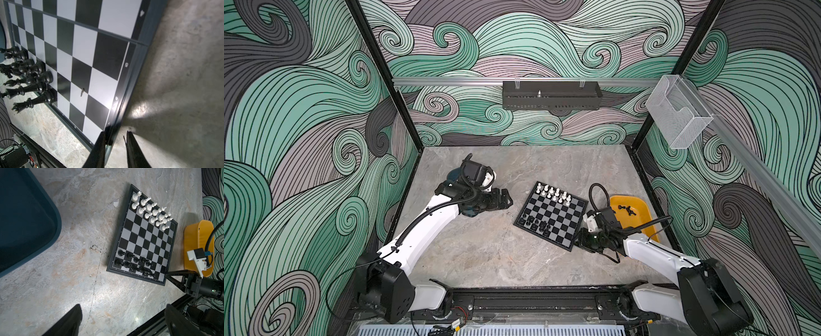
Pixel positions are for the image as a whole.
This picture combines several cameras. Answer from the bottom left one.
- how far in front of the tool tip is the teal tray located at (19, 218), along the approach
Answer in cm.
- 13.2 cm ahead.
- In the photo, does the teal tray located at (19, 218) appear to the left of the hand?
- Yes.
